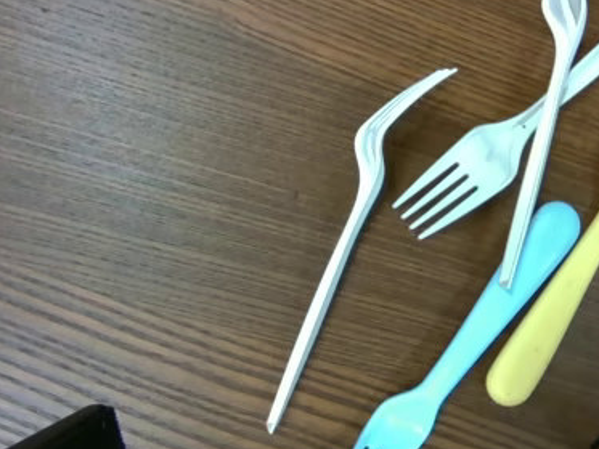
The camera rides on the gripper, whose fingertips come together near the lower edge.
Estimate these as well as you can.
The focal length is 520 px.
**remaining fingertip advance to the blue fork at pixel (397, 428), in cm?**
9.4 cm

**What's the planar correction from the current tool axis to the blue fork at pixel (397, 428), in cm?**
1.2 cm to the right, 9.5 cm down

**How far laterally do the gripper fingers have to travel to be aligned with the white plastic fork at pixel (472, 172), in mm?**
42 mm to the right

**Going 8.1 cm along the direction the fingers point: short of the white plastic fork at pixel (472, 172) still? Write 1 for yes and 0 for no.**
1

